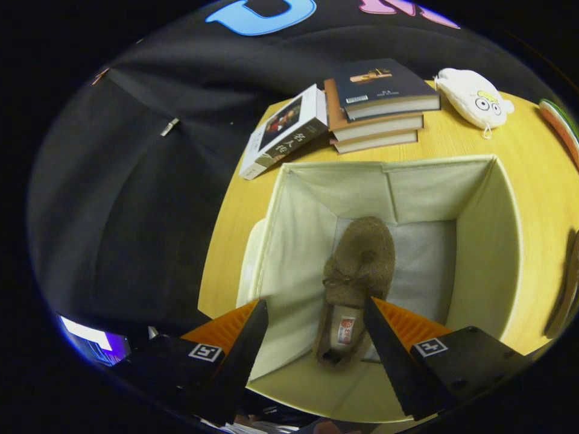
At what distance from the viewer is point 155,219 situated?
70.2cm

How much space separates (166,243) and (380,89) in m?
0.909

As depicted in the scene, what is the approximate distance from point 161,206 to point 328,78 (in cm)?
85.0

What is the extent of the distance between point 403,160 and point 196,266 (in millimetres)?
885

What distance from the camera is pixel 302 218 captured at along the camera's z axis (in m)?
0.216

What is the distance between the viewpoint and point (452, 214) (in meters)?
0.195

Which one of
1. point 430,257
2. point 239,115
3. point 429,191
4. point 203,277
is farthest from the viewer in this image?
point 239,115

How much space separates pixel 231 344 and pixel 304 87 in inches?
30.64

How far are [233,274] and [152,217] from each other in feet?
1.828

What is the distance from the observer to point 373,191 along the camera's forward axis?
18.9cm

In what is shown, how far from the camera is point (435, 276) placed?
0.687ft

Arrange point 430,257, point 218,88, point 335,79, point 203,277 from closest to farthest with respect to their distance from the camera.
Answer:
point 430,257 → point 335,79 → point 203,277 → point 218,88

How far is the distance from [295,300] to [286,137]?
1.008 feet

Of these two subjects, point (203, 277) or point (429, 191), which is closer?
point (429, 191)

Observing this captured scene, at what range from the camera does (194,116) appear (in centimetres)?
70.5

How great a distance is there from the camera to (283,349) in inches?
7.27

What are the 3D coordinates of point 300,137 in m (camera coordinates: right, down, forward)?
(0.016, -0.166, 0.336)

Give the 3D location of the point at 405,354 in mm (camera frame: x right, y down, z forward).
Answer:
(51, 73, 57)

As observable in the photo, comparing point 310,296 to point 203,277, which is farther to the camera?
point 203,277

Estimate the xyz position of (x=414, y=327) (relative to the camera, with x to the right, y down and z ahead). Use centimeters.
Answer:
(6.8, 7.2, 7.9)

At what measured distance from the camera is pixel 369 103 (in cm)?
24.2

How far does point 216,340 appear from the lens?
0.273 ft

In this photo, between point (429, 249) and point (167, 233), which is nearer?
point (429, 249)
